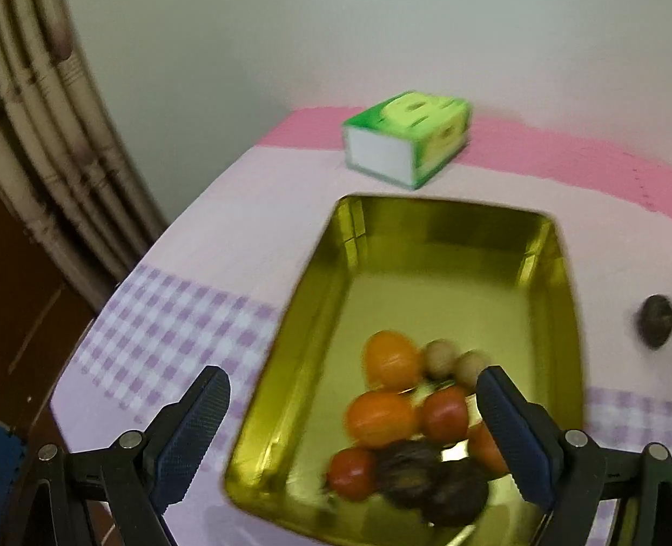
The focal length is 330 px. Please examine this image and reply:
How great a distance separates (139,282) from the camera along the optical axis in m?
0.315

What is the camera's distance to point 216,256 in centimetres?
31.7

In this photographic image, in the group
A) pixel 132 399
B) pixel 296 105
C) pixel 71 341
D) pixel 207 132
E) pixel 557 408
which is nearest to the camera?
pixel 557 408

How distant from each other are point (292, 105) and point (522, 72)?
0.398 meters

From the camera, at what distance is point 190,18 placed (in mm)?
460

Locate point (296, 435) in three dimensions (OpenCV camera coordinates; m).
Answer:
(-0.026, 0.102, 0.191)

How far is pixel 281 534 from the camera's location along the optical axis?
0.491 ft

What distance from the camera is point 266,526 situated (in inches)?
6.06

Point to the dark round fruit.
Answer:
(655,324)

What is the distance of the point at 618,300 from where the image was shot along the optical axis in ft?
0.667

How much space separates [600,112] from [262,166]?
0.494 meters

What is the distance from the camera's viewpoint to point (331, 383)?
0.212 meters

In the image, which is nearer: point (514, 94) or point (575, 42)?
point (575, 42)

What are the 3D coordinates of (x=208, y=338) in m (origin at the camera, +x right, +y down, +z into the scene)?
(-0.103, 0.053, 0.252)

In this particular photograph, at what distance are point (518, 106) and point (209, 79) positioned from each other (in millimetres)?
578

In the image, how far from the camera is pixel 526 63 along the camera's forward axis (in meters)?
0.337

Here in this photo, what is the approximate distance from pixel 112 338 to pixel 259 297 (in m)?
0.166

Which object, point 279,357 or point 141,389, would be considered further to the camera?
point 141,389

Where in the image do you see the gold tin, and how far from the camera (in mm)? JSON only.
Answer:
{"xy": [355, 256], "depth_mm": 279}
